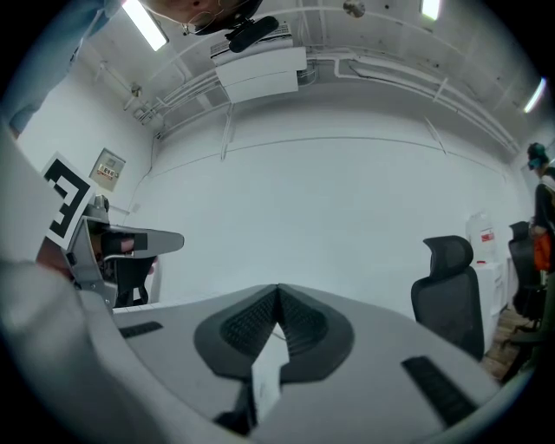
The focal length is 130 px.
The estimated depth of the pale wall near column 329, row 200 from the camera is 0.870 m.
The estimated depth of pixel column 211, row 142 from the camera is 1.380 m.
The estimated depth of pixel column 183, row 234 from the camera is 1.063 m.
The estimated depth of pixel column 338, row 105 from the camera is 1.185 m.
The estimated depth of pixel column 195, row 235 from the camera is 1.025 m.
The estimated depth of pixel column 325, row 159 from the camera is 0.973 m.
